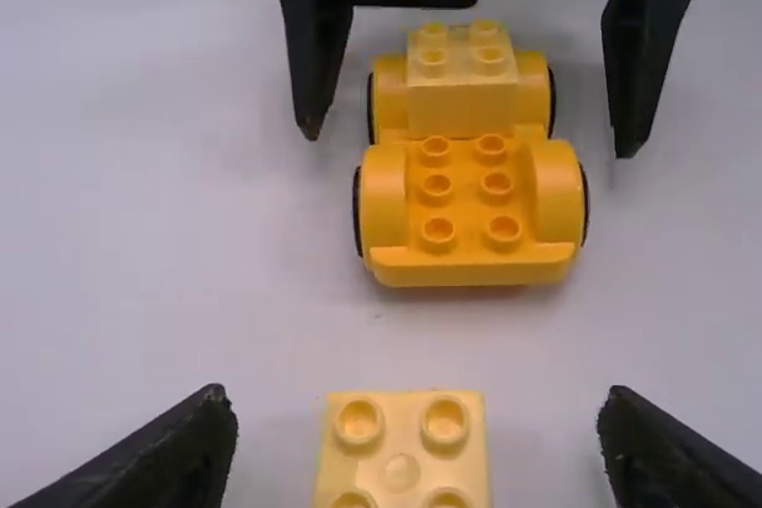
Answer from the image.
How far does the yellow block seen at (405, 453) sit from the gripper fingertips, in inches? 0.3
